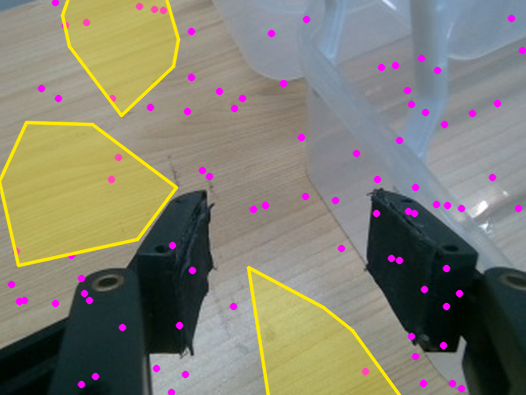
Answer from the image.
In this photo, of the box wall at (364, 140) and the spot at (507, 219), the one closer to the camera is the box wall at (364, 140).
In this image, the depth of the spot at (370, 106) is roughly 131 millimeters.
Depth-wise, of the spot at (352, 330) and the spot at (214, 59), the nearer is the spot at (352, 330).
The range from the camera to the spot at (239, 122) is 266 millimeters.
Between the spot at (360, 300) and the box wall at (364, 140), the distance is 100 millimeters.
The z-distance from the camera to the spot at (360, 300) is 197 millimeters.
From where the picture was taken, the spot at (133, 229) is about 229 millimeters away.
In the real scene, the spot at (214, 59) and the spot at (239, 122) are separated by 75 millimeters, point to point.
